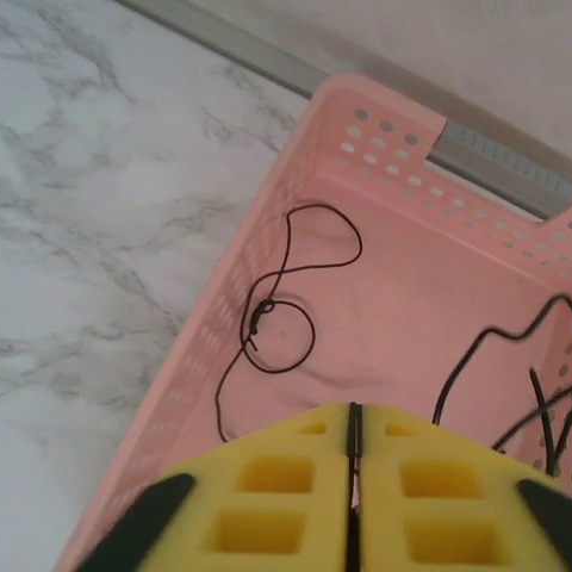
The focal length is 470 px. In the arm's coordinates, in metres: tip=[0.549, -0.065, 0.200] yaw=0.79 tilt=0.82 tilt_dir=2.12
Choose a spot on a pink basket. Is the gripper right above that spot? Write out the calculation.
Pink basket: pixel (451, 267)
Spot straight below the gripper: (280, 420)
Gap right in the image ~ 0.104 m
Gap up in the image ~ 0.098 m
Image right, in the arm's axes = (cos(yaw), sin(yaw)) = (cos(0.79), sin(0.79)) = (0.704, 0.710)
Image up, in the arm's axes = (-sin(yaw), cos(yaw)) = (-0.710, 0.704)
Move = gap right * image right + gap up * image up = 0.104 * (0.704, 0.710) + 0.098 * (-0.710, 0.704) = (0.004, 0.143) m
Target = tip + move = (0.549, -0.065) + (0.004, 0.143) = (0.553, 0.078) m
Length of the move = sqrt(0.004**2 + 0.143**2) = 0.143 m
Lined up (within 0.02 m)? 0.143 >= 0.02, so no
